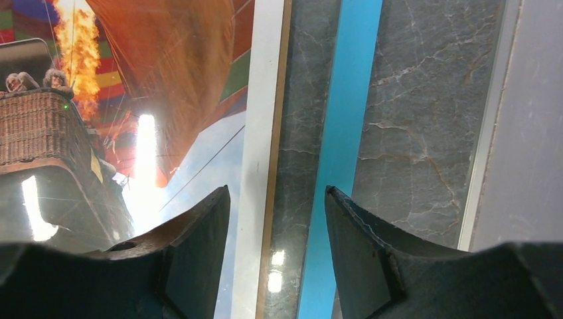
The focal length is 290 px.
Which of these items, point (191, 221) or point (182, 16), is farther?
point (182, 16)

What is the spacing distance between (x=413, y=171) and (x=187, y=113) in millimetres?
142

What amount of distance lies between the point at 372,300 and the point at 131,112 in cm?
15.9

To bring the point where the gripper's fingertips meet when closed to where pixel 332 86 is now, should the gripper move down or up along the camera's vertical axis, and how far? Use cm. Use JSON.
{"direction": "up", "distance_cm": 5.9}

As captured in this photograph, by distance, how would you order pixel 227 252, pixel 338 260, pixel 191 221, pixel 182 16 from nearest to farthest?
pixel 191 221 → pixel 338 260 → pixel 182 16 → pixel 227 252

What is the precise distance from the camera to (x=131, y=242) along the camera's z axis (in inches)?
3.13

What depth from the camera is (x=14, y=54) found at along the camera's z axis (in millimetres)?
162

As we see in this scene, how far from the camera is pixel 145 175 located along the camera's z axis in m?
0.173

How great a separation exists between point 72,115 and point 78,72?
0.025 m

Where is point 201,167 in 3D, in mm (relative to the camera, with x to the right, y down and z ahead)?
(-47, 4, 173)

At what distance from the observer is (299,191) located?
0.589 feet

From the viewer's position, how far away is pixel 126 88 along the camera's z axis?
165 millimetres

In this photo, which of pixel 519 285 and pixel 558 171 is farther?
pixel 558 171

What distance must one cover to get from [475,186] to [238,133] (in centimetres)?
19.5

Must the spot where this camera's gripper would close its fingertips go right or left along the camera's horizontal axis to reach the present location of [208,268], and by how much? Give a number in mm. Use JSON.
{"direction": "left", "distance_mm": 24}

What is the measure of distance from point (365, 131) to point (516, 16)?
122 millimetres

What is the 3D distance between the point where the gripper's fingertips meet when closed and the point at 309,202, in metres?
0.039

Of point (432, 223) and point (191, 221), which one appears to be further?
point (432, 223)

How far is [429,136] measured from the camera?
17.6 cm

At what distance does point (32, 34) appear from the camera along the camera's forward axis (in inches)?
6.32

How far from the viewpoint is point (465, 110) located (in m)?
0.173

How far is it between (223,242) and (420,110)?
13.7 centimetres

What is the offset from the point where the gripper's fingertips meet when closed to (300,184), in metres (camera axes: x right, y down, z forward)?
(0.014, -0.002, 0.030)

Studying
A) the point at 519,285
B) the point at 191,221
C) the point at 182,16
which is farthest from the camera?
the point at 182,16

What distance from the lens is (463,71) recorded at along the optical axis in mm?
170

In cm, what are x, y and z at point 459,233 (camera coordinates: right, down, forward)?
(11.8, 4.8, 18.7)

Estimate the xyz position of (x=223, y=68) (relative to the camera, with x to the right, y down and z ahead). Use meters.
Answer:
(-0.032, -0.052, 0.164)
